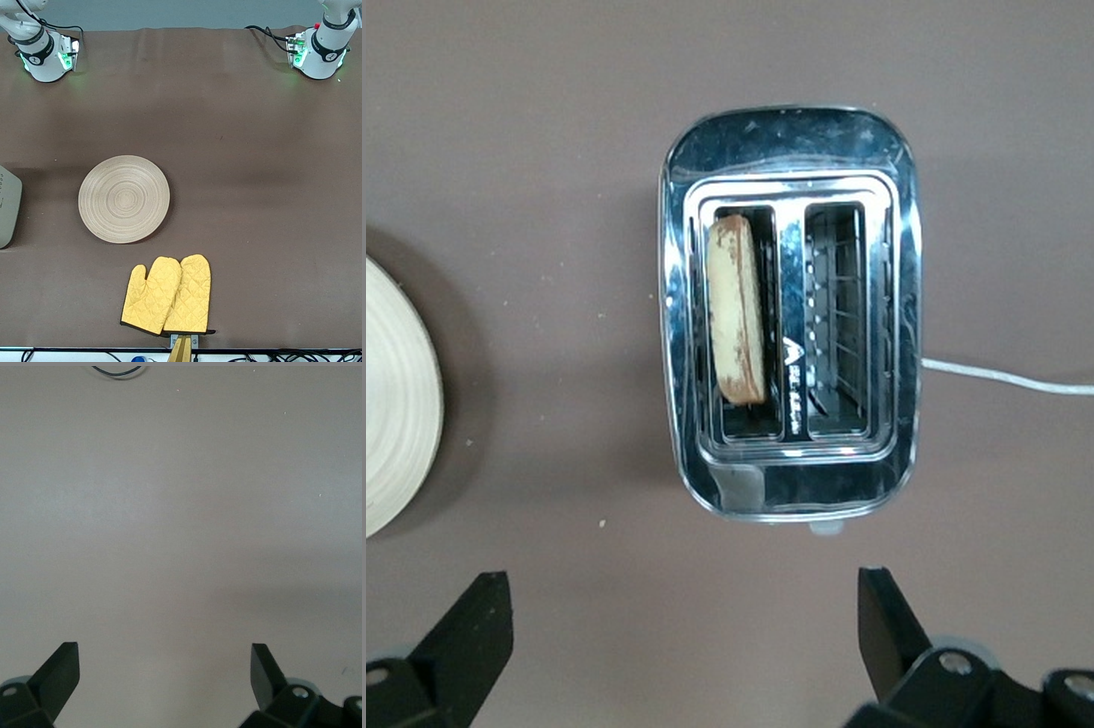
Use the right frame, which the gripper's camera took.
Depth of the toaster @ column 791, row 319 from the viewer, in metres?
It's about 0.35 m away.
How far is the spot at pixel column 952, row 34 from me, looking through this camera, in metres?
Depth: 0.49 m.
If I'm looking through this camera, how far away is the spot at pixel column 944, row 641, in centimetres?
Somewhere near 57 cm.
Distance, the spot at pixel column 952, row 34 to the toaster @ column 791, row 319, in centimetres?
That's roughly 33 cm.
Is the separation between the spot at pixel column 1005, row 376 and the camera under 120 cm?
yes
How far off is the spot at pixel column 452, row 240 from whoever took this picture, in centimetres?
About 52 cm.
